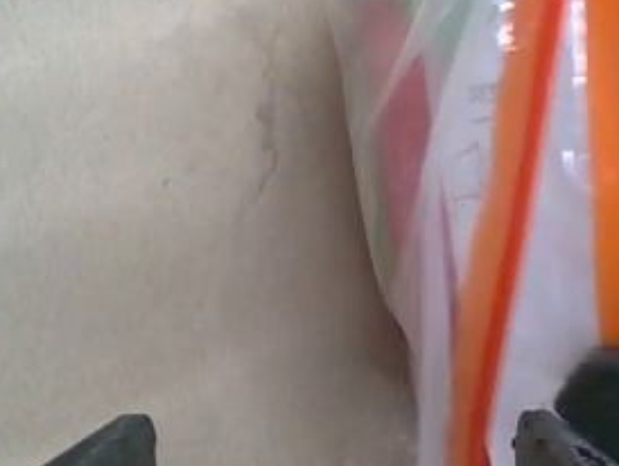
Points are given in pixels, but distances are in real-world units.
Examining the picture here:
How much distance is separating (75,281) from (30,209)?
20 millimetres

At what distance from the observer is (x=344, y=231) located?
26.1 cm

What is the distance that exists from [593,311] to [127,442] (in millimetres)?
71

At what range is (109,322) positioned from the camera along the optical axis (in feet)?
0.712

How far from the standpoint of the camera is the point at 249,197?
24.3 centimetres

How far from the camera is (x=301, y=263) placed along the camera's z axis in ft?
0.825

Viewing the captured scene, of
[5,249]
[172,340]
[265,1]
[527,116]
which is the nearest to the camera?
[527,116]

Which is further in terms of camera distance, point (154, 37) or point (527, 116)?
point (154, 37)

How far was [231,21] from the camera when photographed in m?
0.245

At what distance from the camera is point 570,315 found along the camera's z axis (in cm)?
12.7

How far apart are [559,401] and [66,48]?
0.146 m

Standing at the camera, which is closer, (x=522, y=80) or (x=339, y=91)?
(x=522, y=80)

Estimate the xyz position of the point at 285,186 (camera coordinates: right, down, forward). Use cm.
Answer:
(-0.6, -1.3, 25.0)

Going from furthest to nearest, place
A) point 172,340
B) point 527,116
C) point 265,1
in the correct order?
point 265,1 → point 172,340 → point 527,116

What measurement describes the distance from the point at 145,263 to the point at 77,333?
2.4cm

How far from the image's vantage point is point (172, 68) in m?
0.233

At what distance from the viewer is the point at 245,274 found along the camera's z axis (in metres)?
0.240

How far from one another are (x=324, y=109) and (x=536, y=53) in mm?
155

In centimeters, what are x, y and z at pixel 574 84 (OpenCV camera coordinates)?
(3.5, -1.9, 11.3)

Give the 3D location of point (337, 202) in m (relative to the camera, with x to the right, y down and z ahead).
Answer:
(0.009, -0.009, 0.261)

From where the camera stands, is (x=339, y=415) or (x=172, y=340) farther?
(x=339, y=415)

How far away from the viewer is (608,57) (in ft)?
0.356

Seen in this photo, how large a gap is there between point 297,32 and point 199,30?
0.031 m
